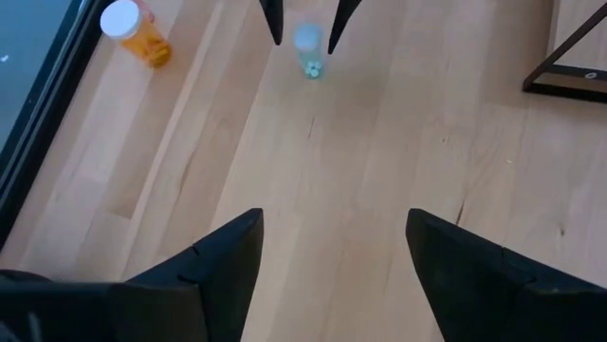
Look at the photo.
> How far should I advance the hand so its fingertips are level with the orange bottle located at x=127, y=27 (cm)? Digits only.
25.7
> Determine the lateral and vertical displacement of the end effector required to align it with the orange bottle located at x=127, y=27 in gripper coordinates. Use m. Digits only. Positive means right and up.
(-0.200, 0.092)
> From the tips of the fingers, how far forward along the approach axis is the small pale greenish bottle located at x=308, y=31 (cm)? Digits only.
22.2
